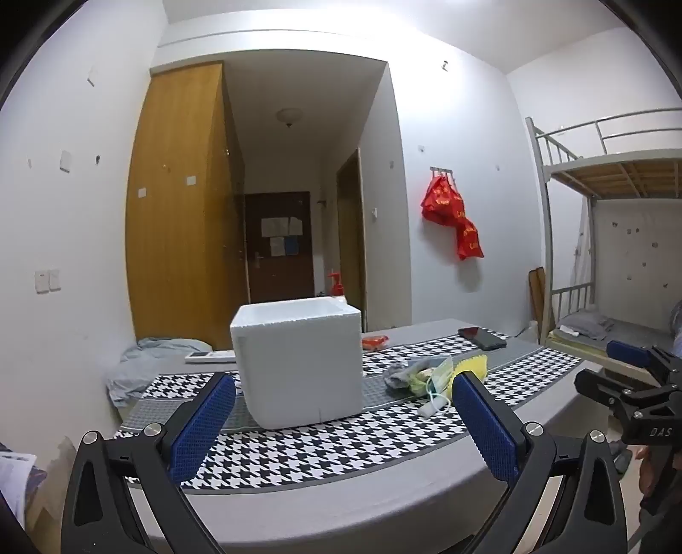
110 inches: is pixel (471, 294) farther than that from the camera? no
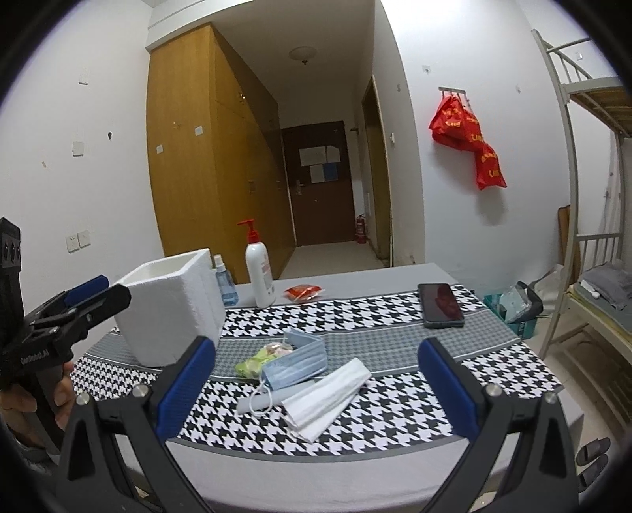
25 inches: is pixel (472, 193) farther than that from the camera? yes
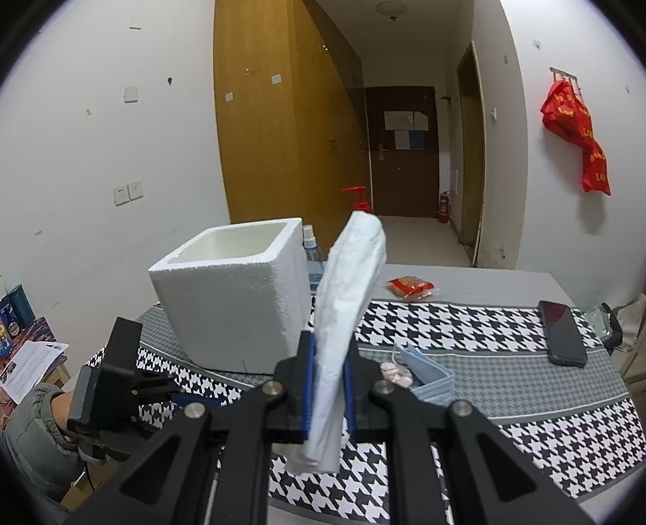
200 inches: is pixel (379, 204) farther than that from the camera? no
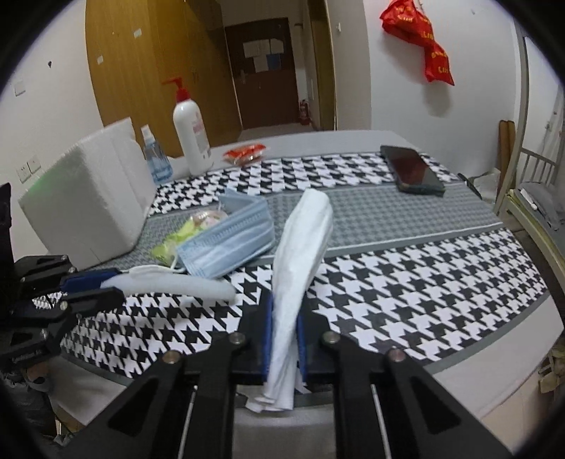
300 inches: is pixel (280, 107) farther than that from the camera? no
